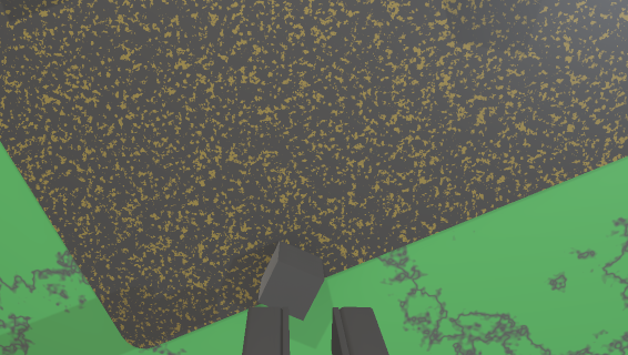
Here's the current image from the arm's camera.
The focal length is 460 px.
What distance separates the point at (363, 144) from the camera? 20.8 centimetres
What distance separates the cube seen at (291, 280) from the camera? 20.0 centimetres
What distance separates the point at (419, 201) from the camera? 21.6 centimetres
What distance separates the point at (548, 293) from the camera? 23.3 centimetres
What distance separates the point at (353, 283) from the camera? 22.8 centimetres
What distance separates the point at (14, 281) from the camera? 22.1 centimetres
